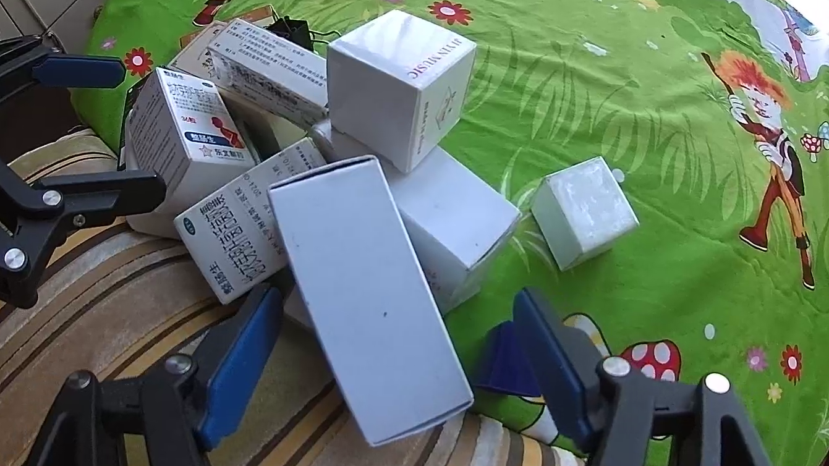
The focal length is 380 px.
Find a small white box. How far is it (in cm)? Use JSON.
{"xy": [398, 73], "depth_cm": 11.9}
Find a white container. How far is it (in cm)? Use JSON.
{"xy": [580, 207], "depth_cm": 17.2}
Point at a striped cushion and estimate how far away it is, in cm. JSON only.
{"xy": [116, 302], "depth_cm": 12.8}
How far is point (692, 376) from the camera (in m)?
0.151
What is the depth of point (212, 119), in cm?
17.2
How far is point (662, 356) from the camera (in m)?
0.161
